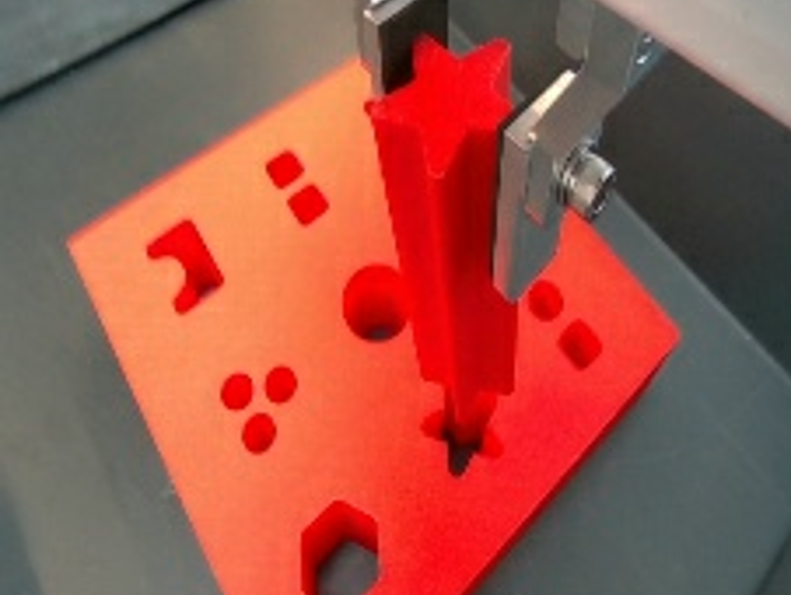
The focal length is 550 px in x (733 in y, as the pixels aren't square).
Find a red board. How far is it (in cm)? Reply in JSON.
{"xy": [250, 299], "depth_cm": 27.8}
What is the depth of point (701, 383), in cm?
33.2
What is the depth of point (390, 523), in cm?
23.8
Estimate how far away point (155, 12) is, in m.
0.424
